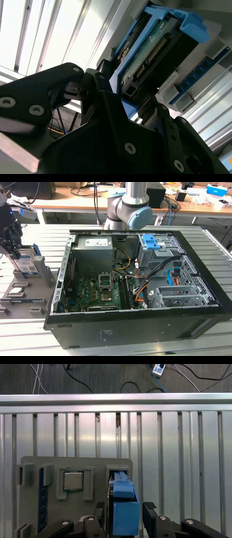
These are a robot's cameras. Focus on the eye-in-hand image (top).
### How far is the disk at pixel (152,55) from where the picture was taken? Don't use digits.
Ten centimetres

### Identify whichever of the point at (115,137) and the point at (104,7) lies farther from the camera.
The point at (104,7)

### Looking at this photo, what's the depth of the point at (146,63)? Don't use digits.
Eleven centimetres

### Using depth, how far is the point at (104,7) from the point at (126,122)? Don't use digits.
Twenty centimetres

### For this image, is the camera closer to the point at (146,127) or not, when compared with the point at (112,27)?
Yes

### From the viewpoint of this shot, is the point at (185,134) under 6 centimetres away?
No

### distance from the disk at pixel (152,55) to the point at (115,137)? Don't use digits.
Six centimetres

